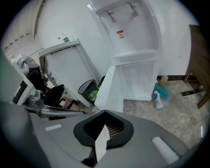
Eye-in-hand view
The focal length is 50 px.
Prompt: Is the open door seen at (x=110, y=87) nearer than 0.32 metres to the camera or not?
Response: yes

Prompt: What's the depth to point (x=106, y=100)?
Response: about 0.133 metres

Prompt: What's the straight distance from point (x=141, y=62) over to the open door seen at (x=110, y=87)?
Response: about 0.226 metres

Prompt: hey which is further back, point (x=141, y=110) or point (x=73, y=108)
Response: point (x=73, y=108)

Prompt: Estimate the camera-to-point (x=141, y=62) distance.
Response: about 0.217 metres

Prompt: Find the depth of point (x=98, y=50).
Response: about 0.500 metres

